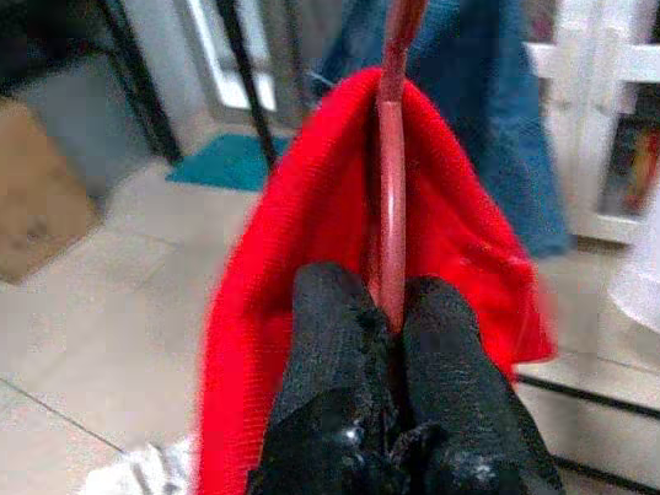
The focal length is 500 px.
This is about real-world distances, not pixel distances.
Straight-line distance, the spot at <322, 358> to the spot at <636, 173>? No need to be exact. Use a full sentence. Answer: The distance separating the spot at <322, 358> and the spot at <636, 173> is roughly 1152 millimeters.
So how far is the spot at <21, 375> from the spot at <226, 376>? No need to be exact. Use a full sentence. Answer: In the real scene, the spot at <21, 375> and the spot at <226, 376> are separated by 1282 millimeters, point to point.
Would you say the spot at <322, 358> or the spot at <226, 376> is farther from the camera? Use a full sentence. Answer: Of the spot at <322, 358> and the spot at <226, 376>, the camera is farther from the spot at <226, 376>.
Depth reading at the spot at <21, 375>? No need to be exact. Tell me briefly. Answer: The spot at <21, 375> is at a depth of 1146 millimeters.
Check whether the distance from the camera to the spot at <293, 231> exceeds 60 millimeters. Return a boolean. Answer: true
